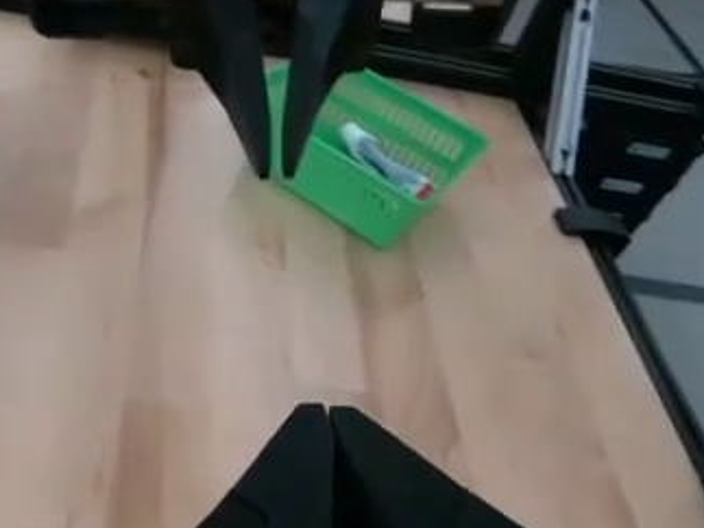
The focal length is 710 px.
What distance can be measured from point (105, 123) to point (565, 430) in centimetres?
37.2

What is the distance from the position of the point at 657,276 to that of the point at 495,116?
5.193 ft

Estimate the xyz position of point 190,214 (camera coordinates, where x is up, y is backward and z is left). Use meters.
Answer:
(0.032, -0.461, 0.107)

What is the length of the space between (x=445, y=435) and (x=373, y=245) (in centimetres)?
15.0

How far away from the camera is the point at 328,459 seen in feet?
0.275

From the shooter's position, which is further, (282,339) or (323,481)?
(282,339)

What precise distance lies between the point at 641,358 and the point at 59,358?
373mm

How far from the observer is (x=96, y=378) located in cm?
35.2

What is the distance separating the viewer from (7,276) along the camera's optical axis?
0.380 m

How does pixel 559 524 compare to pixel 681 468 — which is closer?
pixel 559 524

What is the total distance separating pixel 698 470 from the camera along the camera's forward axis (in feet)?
1.429

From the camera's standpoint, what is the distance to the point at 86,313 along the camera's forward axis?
1.244 feet

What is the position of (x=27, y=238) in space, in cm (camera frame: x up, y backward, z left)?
(1.5, -40.4, 19.4)

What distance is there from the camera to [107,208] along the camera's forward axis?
0.442 m

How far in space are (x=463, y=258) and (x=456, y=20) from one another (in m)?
0.241

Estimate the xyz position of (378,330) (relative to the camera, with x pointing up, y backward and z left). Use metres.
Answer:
(-0.042, -0.439, -0.015)

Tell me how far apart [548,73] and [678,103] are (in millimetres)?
163

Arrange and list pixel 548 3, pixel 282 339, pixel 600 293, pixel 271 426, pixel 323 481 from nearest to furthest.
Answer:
pixel 323 481, pixel 271 426, pixel 282 339, pixel 600 293, pixel 548 3

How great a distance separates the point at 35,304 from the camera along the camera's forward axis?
1.221 ft

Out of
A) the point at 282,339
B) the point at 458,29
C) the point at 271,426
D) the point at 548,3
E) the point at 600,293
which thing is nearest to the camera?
the point at 458,29

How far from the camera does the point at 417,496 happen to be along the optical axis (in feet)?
0.241

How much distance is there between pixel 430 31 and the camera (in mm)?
298

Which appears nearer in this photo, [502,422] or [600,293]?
[502,422]
